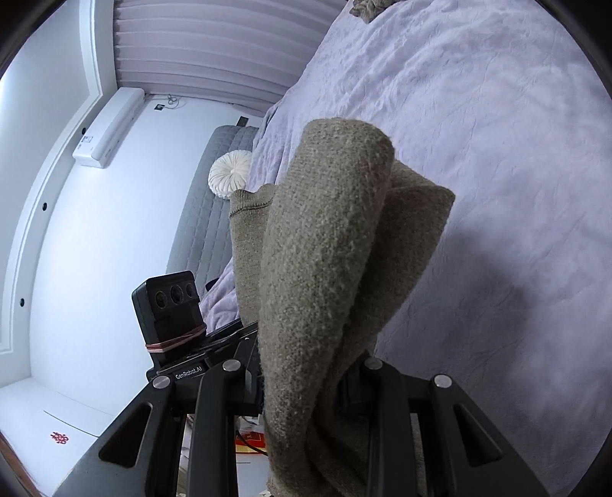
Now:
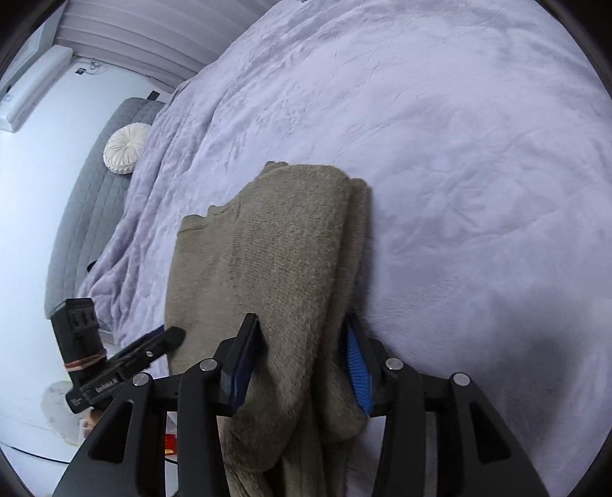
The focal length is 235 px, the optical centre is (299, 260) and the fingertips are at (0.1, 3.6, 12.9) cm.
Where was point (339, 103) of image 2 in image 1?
[452, 166]
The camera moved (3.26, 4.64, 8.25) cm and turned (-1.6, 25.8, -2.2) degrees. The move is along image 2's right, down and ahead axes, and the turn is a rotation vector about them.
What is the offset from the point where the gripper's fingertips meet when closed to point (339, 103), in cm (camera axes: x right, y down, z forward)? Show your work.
In image 1: (452, 166)
Lens distortion: too large to triangulate
Depth ≈ 20.3 cm
Right of the camera ≈ 4.2 cm
Down from the camera ≈ -16.5 cm
From the fingertips = (right, down, depth) − fingertips = (4.2, -16.5, 20.3) − (0.1, 3.6, 12.9) = (4.1, -20.1, 7.4) cm
Would the fingertips close on that exact spot? no
